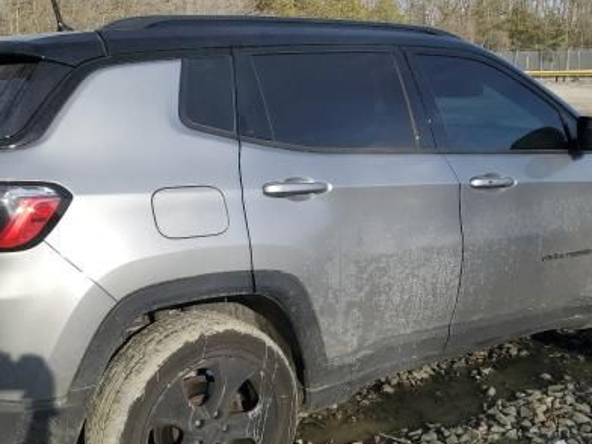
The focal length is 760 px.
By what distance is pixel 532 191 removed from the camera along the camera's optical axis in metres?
3.59

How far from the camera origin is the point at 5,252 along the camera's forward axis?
2.31 metres

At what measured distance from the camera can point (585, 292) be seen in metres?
3.95

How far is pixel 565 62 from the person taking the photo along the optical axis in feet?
187

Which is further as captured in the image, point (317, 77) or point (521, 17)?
point (521, 17)

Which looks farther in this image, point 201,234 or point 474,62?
point 474,62

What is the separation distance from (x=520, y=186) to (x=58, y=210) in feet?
7.04

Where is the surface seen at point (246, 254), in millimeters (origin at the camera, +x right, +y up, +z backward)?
(-175, -116, -2682)

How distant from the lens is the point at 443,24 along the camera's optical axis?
62.9 meters

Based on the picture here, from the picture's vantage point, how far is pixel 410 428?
3.60 meters

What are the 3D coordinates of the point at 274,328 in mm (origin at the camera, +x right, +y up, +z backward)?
(-87, -422, -2980)

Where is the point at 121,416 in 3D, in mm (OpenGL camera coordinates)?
(-586, -652, -2506)

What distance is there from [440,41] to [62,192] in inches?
80.6

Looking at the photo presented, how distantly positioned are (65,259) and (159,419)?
0.67 metres

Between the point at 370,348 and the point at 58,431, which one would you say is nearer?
the point at 58,431

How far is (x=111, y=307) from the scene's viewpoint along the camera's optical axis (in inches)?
95.9

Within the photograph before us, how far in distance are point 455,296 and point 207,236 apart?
4.26ft

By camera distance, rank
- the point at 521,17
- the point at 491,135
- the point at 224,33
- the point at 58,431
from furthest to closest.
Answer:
the point at 521,17 → the point at 491,135 → the point at 224,33 → the point at 58,431

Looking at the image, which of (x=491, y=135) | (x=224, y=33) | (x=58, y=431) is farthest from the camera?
(x=491, y=135)

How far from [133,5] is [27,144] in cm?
2937

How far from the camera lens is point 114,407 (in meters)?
2.51

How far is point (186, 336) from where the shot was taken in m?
2.61

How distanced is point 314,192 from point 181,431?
3.29 ft
